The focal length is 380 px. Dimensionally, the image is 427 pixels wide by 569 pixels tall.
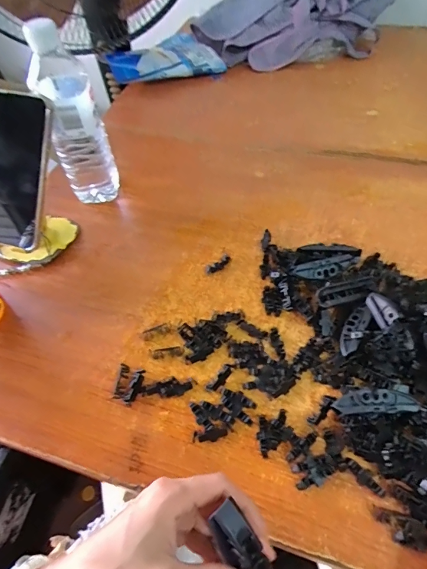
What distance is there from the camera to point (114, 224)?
0.52 metres

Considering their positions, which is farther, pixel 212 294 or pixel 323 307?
pixel 212 294

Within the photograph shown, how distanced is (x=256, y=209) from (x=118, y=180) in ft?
0.67

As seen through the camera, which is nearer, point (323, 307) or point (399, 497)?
point (399, 497)

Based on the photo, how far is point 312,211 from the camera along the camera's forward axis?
0.50m

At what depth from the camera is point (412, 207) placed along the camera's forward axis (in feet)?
1.62

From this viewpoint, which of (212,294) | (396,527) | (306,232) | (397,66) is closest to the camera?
(396,527)

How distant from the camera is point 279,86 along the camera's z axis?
0.71 metres

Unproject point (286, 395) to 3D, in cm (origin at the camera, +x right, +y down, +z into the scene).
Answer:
(6.8, 10.4, 35.0)

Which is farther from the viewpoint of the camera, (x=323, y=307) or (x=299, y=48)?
(x=299, y=48)

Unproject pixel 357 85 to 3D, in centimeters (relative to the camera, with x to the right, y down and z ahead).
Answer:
(27.0, -37.6, 70.7)

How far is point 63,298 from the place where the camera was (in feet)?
1.42

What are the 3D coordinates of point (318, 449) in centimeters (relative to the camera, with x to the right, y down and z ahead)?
(9.0, 14.2, 32.1)

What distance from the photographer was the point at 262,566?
22.9cm

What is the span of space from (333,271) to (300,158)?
243 millimetres

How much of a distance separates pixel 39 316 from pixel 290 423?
292mm

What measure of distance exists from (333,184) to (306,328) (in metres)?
0.24

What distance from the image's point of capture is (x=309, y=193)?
523 millimetres

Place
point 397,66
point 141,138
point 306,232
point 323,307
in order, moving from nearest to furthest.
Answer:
point 323,307 < point 306,232 < point 141,138 < point 397,66

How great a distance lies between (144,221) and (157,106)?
0.28 m

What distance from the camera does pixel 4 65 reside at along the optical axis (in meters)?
1.32

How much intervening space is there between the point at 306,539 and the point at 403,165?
50.3 centimetres

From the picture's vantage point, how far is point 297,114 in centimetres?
65.0
